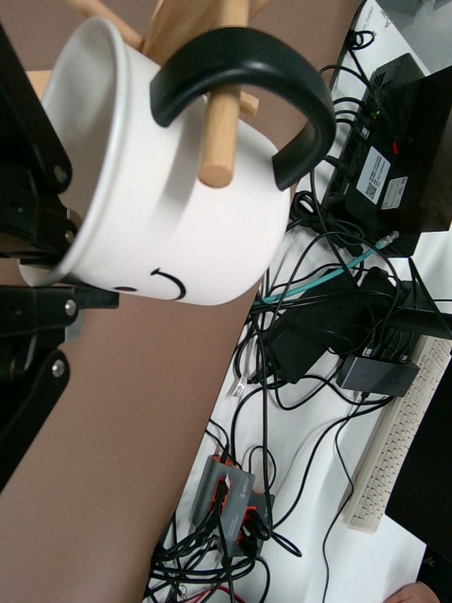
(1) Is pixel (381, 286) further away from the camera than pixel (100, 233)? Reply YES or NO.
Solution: YES
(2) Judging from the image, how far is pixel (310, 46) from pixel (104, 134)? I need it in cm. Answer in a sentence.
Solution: The distance is about 48.8 cm.
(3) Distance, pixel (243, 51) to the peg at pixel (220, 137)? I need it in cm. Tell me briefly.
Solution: Close to 2.2 cm.
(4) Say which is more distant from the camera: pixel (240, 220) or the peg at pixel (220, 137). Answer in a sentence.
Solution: It's pixel (240, 220).
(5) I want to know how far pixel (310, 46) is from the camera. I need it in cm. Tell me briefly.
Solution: Estimated at 50.6 cm.
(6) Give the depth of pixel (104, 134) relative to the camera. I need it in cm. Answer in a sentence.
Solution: The camera is 15.4 cm from pixel (104, 134).
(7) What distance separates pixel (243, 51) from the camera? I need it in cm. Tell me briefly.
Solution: Maybe 9.0 cm.
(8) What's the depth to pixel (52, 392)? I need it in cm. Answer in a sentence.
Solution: The camera is 10.8 cm from pixel (52, 392).
